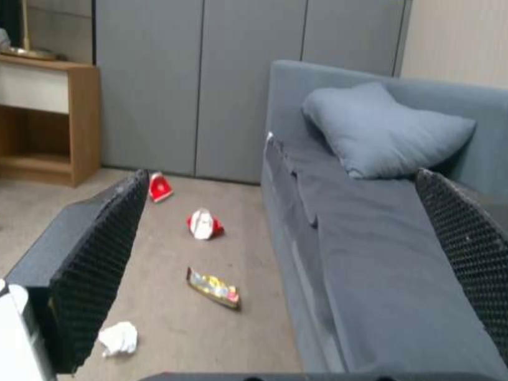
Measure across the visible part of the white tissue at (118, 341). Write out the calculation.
True span ≈ 6.3 cm
Edges: (116, 324), (120, 352)
Span in pixels = sqrt((120 - 116)^2 + (352 - 324)^2) = 28 px
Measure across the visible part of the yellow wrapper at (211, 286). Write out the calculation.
True span ≈ 17.8 cm
Edges: (187, 274), (239, 301)
Span in pixels = sqrt((239 - 187)^2 + (301 - 274)^2) = 59 px
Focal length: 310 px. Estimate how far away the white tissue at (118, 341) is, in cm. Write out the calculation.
Depth = focal length * true span / span in pixels = 310 * 6.3 / 28 = 69.8 cm
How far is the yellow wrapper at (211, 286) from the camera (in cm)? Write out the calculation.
Depth = focal length * true span / span in pixels = 310 * 17.8 / 59 = 93.5 cm
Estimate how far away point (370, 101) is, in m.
1.323
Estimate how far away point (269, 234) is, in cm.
140.7
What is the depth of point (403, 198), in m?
0.911
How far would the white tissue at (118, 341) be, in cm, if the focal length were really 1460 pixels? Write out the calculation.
Depth = focal length * true span / span in pixels = 1460 * 6.3 / 28 = 328.5 cm
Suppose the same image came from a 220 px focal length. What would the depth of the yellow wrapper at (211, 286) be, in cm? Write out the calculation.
Depth = focal length * true span / span in pixels = 220 * 17.8 / 59 = 66.4 cm
